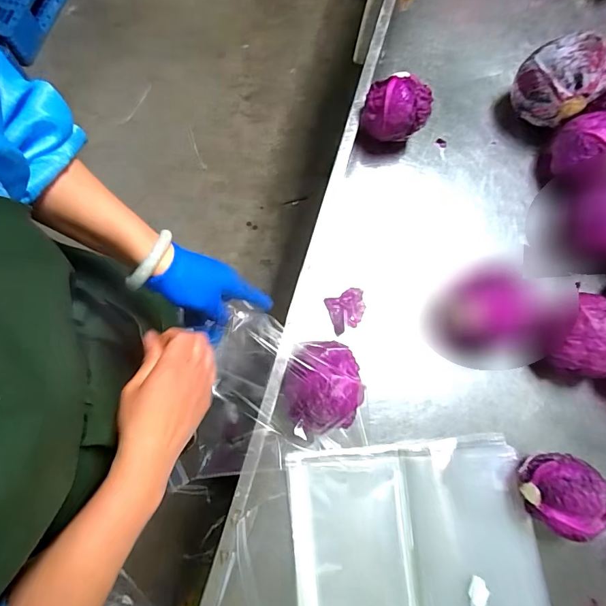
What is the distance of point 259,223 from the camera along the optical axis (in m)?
1.472

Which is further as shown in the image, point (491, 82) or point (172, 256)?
point (491, 82)

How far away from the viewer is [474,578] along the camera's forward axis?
0.591 metres

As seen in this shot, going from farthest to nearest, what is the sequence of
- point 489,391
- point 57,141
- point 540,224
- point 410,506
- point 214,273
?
1. point 540,224
2. point 489,391
3. point 410,506
4. point 214,273
5. point 57,141

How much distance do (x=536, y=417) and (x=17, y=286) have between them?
0.697 metres

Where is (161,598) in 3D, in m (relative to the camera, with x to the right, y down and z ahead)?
(-0.436, 0.897, 1.182)

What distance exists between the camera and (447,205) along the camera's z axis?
2.413 ft

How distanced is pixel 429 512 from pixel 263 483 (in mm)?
239

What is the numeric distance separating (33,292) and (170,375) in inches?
5.82

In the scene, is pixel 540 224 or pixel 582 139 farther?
pixel 540 224

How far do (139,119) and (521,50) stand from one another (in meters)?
1.272

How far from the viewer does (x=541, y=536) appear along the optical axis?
2.057 ft

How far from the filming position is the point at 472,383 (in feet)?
2.200

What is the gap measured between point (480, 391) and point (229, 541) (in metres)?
0.433

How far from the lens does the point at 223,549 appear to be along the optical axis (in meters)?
0.529

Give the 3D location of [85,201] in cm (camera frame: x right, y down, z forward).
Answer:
(-20.4, -9.4, 35.0)

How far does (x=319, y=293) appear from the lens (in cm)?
66.1

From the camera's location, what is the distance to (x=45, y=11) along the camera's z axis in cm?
146.2

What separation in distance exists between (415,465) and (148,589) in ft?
3.530

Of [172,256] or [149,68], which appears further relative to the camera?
[149,68]

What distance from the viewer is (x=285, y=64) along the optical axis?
5.202 ft

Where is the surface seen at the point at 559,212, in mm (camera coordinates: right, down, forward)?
(417, -151, 725)

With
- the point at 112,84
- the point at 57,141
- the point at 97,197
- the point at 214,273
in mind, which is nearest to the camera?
the point at 57,141
